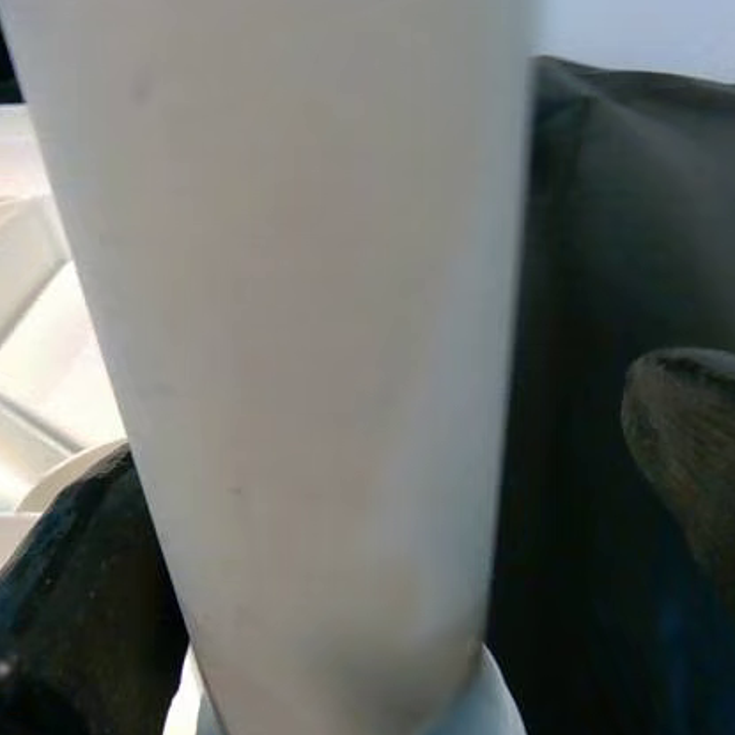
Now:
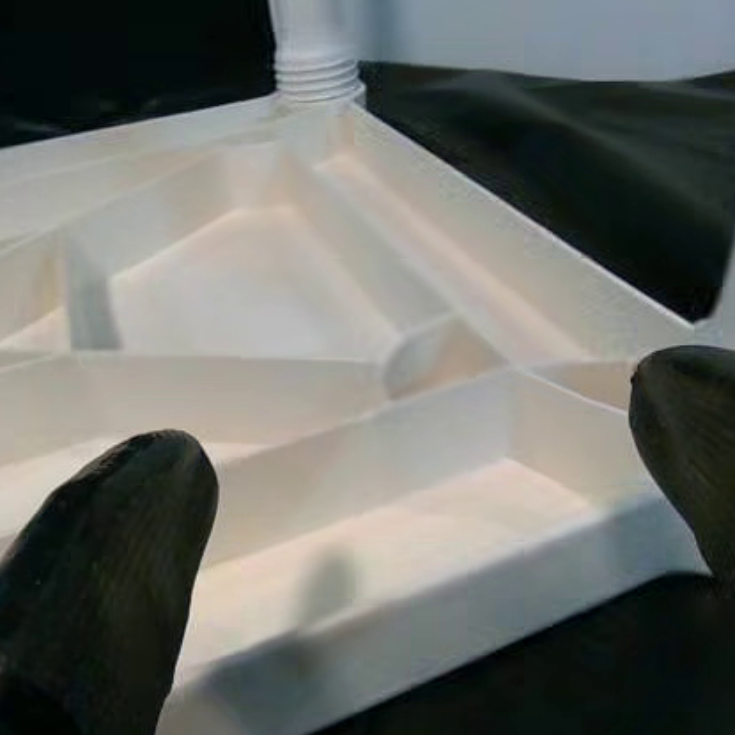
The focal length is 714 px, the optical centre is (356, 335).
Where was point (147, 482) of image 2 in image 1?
on the gripper
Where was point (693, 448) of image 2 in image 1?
on the gripper
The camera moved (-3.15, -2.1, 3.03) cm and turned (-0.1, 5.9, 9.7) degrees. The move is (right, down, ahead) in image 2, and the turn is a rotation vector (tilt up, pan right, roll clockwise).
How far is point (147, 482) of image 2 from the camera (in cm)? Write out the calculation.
Match in image 1: it moves with the camera, so can't triangulate
Depth by eye ≈ 8.3 cm
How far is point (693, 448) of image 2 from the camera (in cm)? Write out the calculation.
Match in image 1: it moves with the camera, so can't triangulate
Depth by eye ≈ 8.7 cm
